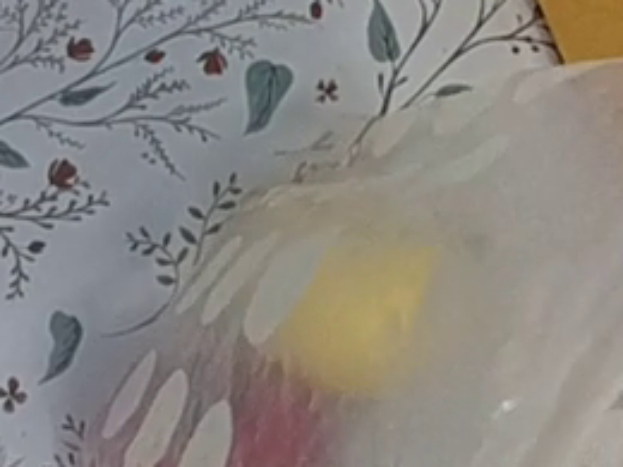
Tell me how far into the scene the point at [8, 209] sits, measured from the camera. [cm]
30.4

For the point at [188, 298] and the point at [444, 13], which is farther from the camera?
point at [444, 13]

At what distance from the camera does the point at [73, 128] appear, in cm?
31.5

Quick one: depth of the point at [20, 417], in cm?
29.1

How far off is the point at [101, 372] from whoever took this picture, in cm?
30.1

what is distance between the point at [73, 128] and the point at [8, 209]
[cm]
4.2

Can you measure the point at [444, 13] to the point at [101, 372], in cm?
21.7

